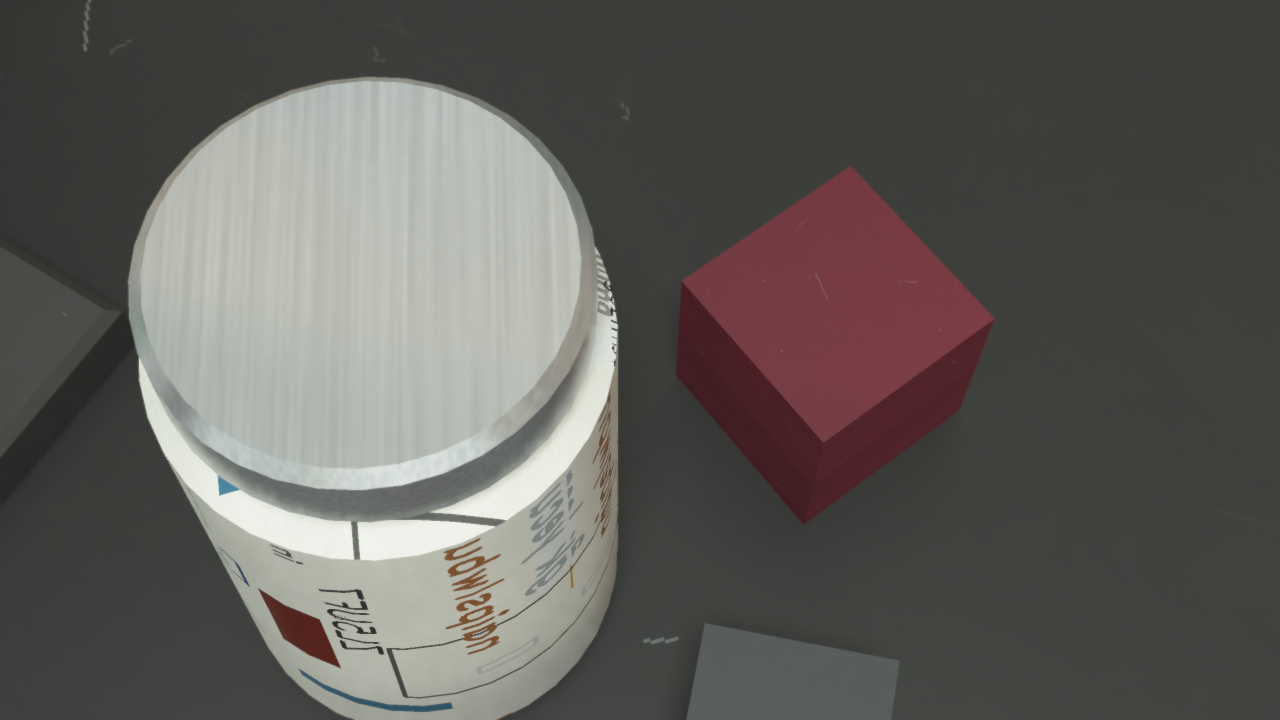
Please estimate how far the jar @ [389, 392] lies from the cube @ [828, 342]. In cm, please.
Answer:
~10.8 cm
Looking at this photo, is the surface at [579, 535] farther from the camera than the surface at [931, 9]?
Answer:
no
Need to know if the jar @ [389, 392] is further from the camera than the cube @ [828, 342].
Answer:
no
